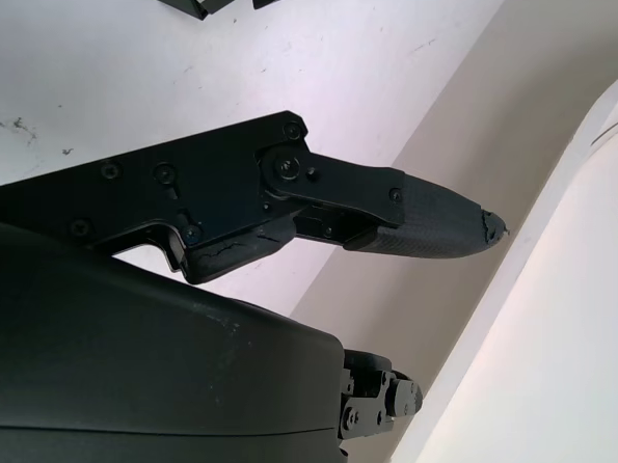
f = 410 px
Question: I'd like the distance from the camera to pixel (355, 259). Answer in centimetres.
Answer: Somewhere near 82.3 cm.

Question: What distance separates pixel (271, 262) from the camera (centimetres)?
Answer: That's 56.4 cm.

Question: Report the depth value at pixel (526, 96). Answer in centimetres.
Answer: Depth: 101.1 cm.

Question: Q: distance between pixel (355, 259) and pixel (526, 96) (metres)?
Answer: I get 0.628 m.

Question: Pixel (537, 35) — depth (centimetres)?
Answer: I'd say 95.1 cm.

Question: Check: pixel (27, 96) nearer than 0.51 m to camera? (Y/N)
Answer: Y

